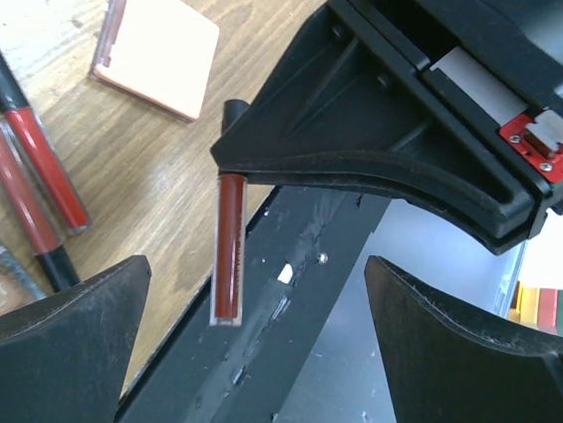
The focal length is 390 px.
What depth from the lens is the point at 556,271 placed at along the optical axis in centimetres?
188.3

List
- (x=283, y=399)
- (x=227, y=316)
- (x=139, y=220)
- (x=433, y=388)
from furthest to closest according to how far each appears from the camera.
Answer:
(x=283, y=399), (x=139, y=220), (x=227, y=316), (x=433, y=388)

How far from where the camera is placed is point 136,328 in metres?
0.14

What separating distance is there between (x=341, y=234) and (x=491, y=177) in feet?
0.88

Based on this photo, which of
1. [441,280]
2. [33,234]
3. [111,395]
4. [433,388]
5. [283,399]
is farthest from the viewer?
[441,280]

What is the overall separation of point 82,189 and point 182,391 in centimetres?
14.8

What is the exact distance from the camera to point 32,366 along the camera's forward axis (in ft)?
0.25

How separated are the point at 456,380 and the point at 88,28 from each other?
236 millimetres

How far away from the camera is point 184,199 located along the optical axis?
0.26m

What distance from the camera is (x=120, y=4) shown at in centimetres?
21.6

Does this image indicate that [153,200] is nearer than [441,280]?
Yes

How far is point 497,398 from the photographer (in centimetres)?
6.3

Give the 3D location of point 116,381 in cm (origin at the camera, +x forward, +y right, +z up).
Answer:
(11.7, -5.1, -5.2)

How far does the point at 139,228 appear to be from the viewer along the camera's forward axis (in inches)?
9.21

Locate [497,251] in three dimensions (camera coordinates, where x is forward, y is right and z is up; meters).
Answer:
(0.136, 0.075, -0.014)

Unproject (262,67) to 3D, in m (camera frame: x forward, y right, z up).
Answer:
(0.302, -0.015, 0.111)

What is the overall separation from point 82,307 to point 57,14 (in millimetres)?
177

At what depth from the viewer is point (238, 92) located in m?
0.29

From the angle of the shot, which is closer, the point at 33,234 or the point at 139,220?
the point at 33,234

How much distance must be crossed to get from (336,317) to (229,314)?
23.0 cm

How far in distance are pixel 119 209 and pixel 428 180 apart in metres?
0.18

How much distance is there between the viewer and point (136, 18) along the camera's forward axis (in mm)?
219

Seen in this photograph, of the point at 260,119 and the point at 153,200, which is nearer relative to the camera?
the point at 260,119
